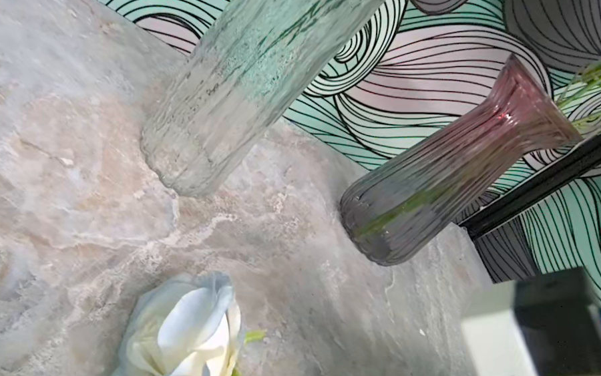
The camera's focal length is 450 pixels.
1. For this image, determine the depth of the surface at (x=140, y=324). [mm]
231 mm
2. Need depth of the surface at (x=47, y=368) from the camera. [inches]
7.9 in
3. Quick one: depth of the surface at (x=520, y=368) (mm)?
184 mm
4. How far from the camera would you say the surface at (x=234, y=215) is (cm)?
39.0 cm
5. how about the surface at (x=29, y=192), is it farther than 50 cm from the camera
no
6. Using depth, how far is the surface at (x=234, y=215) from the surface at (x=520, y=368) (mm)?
254 mm
